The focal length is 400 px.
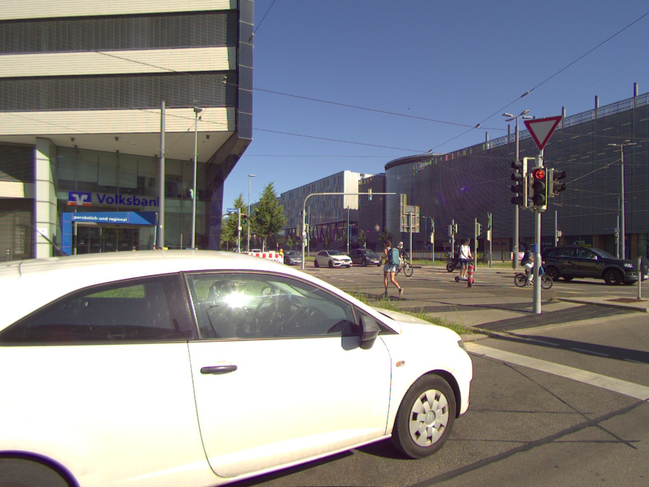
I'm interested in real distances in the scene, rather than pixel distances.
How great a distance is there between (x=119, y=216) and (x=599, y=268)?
29.7 metres

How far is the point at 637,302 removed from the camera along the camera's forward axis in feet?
31.4

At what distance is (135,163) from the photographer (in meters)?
32.2

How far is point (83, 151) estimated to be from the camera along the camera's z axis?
3068cm

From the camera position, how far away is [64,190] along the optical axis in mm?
30058

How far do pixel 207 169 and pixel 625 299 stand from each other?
3147 centimetres

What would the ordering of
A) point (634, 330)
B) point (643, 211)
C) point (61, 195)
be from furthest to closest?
point (643, 211) → point (61, 195) → point (634, 330)

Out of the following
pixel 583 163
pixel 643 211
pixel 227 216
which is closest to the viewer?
pixel 227 216

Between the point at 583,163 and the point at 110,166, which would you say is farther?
the point at 583,163

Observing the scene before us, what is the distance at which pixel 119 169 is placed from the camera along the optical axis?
31.7m

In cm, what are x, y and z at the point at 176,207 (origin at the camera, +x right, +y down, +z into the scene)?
(-1239, -287, 3388)

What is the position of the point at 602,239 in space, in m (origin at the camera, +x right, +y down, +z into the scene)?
(43.94, -0.59, 61.81)

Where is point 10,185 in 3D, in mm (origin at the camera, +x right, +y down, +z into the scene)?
(-22058, -3893, 28793)

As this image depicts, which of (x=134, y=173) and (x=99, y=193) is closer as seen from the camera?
(x=99, y=193)

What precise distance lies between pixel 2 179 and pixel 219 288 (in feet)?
111

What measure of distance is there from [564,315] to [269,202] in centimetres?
3059

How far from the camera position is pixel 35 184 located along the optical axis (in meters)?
27.4

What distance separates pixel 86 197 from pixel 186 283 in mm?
32862

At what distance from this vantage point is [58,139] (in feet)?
94.3

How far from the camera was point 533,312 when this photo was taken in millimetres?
8613

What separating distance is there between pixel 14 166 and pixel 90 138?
5.98m

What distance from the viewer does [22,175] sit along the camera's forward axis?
29.1 metres
